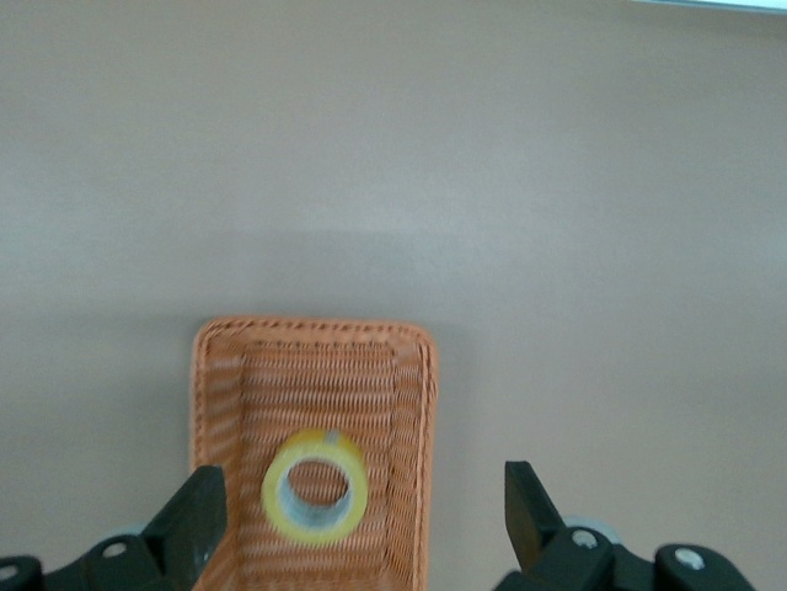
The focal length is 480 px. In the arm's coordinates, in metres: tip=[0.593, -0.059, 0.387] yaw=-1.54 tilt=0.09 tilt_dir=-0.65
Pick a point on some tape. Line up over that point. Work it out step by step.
Tape: pixel (316, 486)
Where the gripper would land: (365, 338)
Gap right in the image ≈ -0.059 m
Gap up in the image ≈ -0.173 m
Image right, in the arm's axes = (cos(yaw), sin(yaw)) = (cos(-1.54), sin(-1.54)) = (0.031, -1.000)
Image up, in the arm's axes = (-sin(yaw), cos(yaw)) = (1.000, 0.031)
Move = gap right × image right + gap up × image up = -0.059 × (0.031, -1.000) + (-0.173) × (1.000, 0.031) = (-0.175, 0.054) m
New position = tip + move = (0.593, -0.059) + (-0.175, 0.054) = (0.418, -0.005) m
Distance to move = √((-0.175)² + 0.054²) = 0.183 m
Already lined up (within 0.02 m)? 0.183 ≥ 0.02, so no
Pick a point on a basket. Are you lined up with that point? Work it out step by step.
Basket: pixel (416, 408)
Where the gripper would land: (365, 338)
Gap right in the image ≈ 0.051 m
Gap up in the image ≈ -0.071 m
Image right, in the arm's axes = (cos(yaw), sin(yaw)) = (cos(-1.54), sin(-1.54)) = (0.031, -1.000)
Image up, in the arm's axes = (-sin(yaw), cos(yaw)) = (1.000, 0.031)
Move = gap right × image right + gap up × image up = 0.051 × (0.031, -1.000) + (-0.071) × (1.000, 0.031) = (-0.069, -0.053) m
New position = tip + move = (0.593, -0.059) + (-0.069, -0.053) = (0.524, -0.112) m
Distance to move = √((-0.069)² + (-0.053)²) = 0.087 m
Lined up (within 0.02 m)? 0.087 ≥ 0.02, so no
